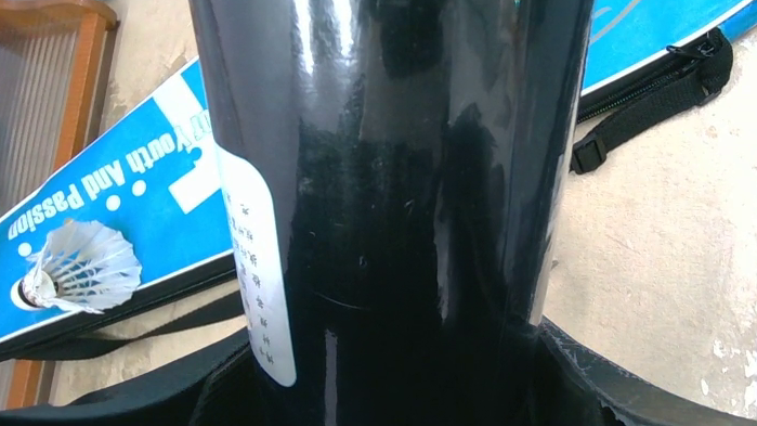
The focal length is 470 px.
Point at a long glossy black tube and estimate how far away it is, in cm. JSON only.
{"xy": [393, 78], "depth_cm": 5.6}
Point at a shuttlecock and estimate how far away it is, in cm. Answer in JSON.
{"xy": [83, 275], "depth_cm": 32.6}
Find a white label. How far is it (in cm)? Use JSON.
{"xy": [246, 192], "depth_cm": 6.8}
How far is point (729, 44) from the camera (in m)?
0.240
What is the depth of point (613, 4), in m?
0.267
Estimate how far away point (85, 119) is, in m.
0.404
